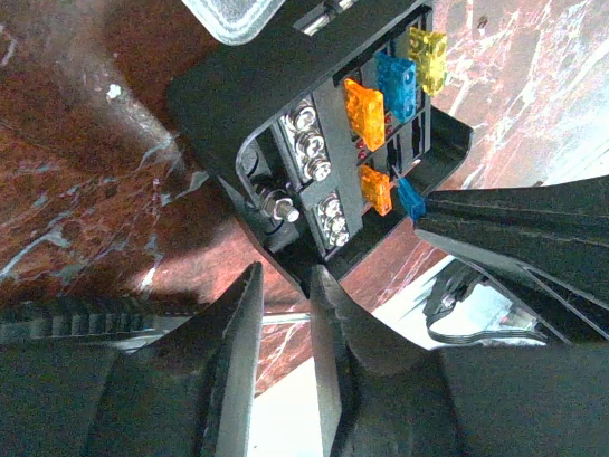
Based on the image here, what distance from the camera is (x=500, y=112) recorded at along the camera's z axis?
0.26 metres

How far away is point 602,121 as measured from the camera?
45.3 cm

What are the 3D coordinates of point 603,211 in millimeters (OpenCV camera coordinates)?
(71, -4, 106)

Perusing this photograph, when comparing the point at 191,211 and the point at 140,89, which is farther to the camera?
the point at 191,211

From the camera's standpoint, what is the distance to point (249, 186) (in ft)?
0.31

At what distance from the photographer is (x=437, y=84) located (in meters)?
0.12

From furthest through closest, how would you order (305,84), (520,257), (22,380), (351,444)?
(520,257) > (305,84) > (351,444) > (22,380)

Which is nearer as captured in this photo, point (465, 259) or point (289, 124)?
point (289, 124)

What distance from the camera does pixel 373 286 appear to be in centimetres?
28.0

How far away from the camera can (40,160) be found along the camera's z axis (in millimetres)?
94

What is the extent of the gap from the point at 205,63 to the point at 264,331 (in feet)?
0.47

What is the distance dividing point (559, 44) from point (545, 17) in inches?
1.60

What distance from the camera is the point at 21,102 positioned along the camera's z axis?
84 millimetres

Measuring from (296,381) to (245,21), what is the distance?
245 millimetres

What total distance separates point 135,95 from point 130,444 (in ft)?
0.27

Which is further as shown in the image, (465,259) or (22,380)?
(465,259)

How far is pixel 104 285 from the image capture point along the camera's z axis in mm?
127

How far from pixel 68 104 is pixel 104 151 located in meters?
0.01

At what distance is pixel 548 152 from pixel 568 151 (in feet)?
0.22

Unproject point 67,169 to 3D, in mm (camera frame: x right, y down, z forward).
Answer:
(-55, -14, 99)

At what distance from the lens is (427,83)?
125 mm

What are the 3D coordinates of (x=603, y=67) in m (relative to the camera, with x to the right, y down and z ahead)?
(0.235, -0.127, 0.346)

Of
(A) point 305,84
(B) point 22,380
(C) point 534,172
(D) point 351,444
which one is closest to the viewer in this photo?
(B) point 22,380
